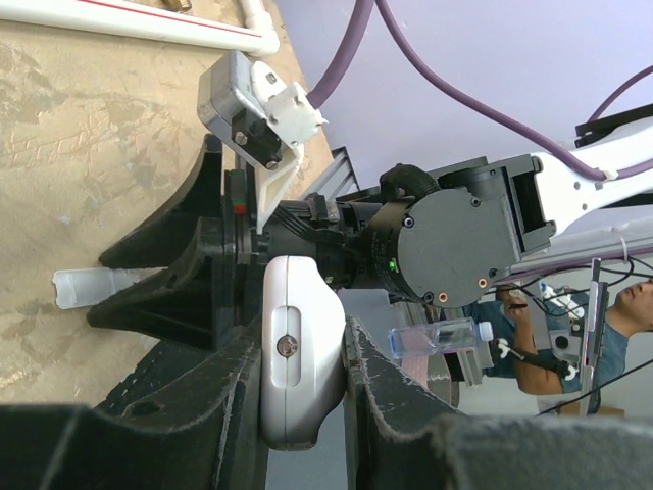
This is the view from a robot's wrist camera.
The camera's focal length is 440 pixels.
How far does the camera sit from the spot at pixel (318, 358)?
Looks like 11.3 centimetres.
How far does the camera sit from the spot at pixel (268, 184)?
Looks like 21.9 centimetres.
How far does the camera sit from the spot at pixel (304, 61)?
Looks like 76.1 centimetres.
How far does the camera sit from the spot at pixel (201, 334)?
Looks like 27.0 centimetres.
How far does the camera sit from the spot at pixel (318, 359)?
Looks like 11.3 centimetres.
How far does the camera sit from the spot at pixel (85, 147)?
Looks like 30.9 centimetres.
